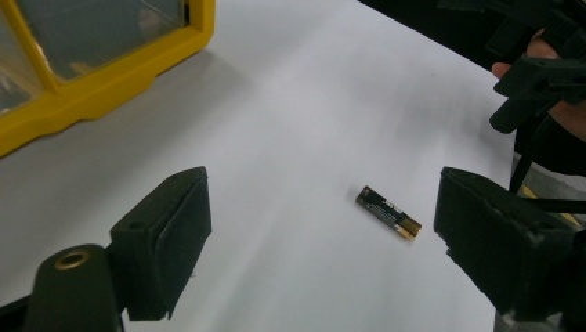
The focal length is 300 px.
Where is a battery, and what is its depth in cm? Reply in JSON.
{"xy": [371, 201], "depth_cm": 21.9}
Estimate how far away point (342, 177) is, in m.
0.240
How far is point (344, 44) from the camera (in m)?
0.350
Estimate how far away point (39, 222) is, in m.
0.165
